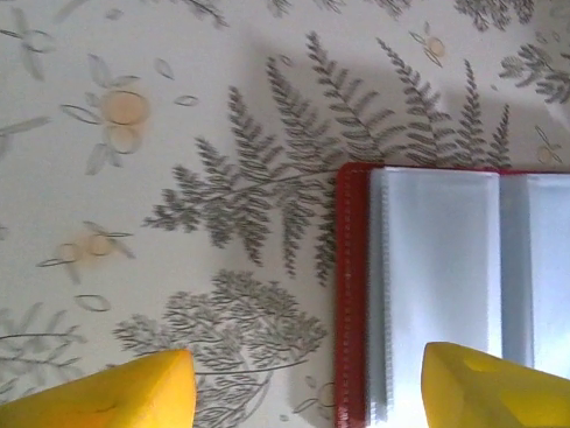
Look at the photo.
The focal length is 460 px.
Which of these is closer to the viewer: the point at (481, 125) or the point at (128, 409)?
the point at (128, 409)

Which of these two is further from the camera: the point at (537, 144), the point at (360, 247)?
the point at (537, 144)

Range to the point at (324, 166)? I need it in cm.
16.7 cm

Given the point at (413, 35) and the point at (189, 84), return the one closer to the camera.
the point at (189, 84)

